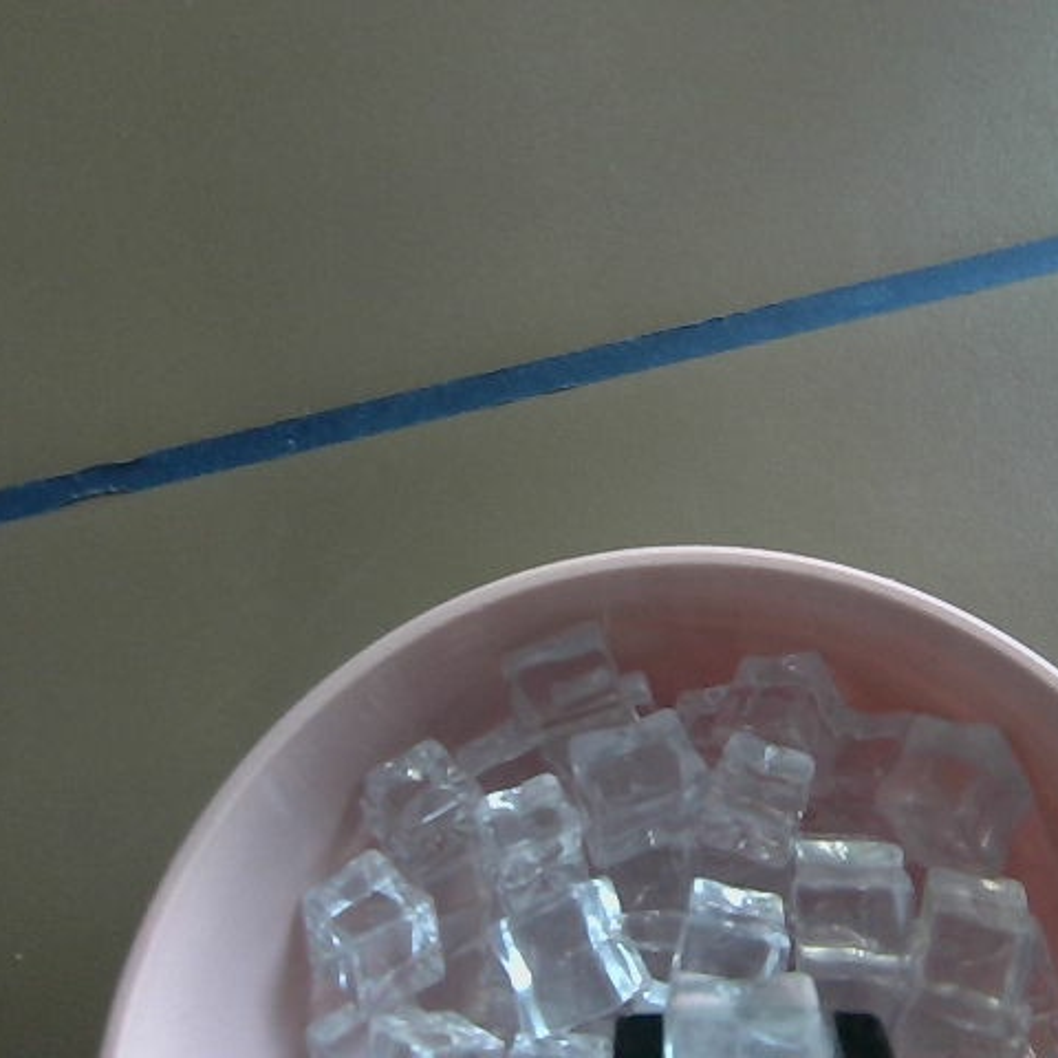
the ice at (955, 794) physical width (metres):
0.026
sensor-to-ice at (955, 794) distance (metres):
0.209
